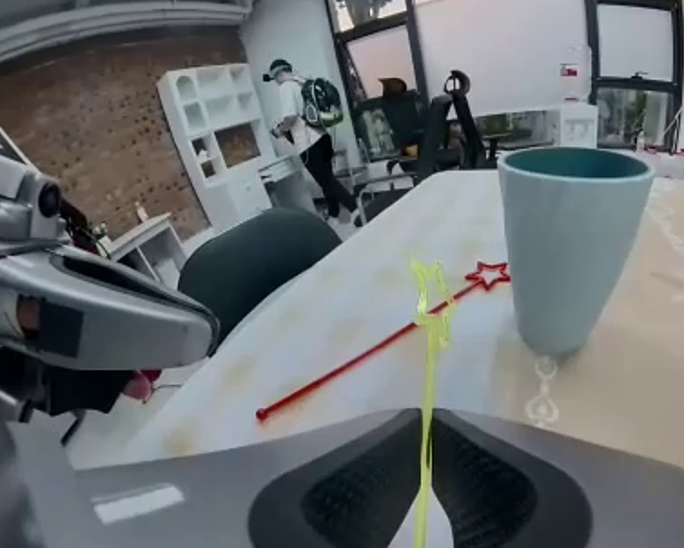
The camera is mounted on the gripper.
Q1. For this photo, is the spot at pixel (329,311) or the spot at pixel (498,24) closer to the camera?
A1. The spot at pixel (329,311).

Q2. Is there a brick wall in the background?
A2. Yes, there is.

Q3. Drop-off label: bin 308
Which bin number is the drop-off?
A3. Bin 308

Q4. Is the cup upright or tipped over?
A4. Upright

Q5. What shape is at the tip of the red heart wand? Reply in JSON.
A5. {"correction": "the red wand is not a heart wand", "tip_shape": "star"}

